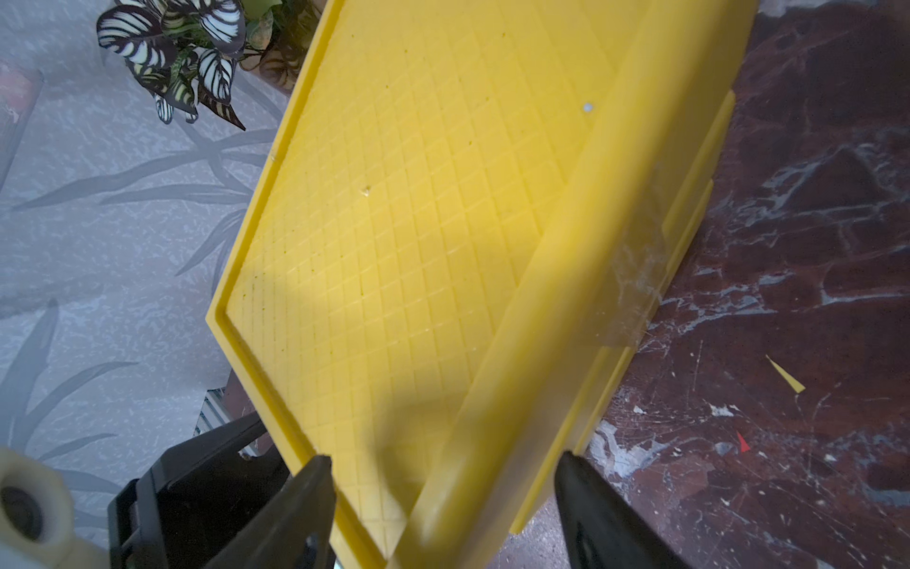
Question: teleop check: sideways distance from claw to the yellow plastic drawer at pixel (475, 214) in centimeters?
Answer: Right by 0.9 centimetres

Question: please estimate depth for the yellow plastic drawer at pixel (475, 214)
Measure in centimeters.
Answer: 9.8 centimetres

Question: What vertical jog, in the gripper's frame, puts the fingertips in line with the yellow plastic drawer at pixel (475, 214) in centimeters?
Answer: Up by 6.2 centimetres

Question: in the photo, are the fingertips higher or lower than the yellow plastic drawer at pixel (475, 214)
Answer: Lower

